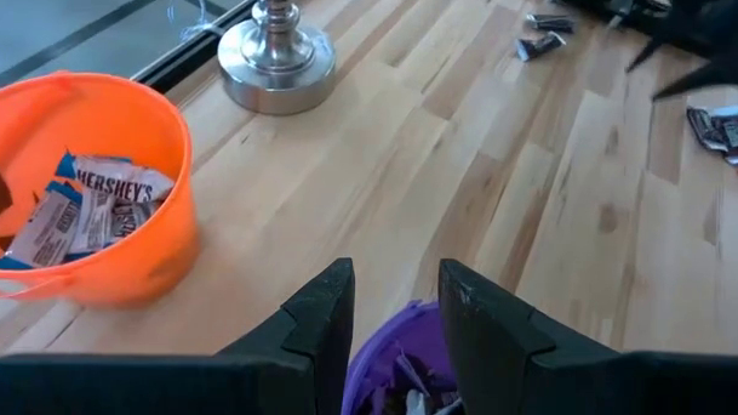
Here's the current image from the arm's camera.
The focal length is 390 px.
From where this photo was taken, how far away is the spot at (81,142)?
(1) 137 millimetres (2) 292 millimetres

(2) 292 millimetres

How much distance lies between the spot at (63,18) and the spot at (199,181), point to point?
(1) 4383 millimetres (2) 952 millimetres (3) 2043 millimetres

(3) 2043 millimetres

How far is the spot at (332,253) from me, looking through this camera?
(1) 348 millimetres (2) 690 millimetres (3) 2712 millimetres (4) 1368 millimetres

(1) 348 millimetres

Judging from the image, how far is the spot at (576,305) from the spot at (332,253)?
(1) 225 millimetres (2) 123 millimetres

(1) 225 millimetres

